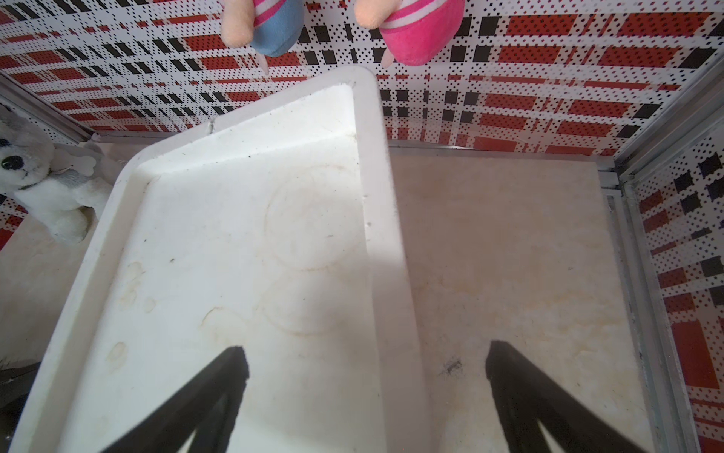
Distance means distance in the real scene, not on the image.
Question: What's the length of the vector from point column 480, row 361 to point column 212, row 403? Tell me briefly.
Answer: 33.4 centimetres or so.

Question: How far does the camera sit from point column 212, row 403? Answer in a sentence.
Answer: That's 7.7 centimetres.

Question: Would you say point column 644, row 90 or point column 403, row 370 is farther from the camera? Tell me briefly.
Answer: point column 644, row 90

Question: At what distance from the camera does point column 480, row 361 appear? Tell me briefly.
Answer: Around 32.3 centimetres.

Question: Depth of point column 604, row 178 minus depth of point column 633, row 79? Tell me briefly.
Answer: About 9.0 centimetres further away.

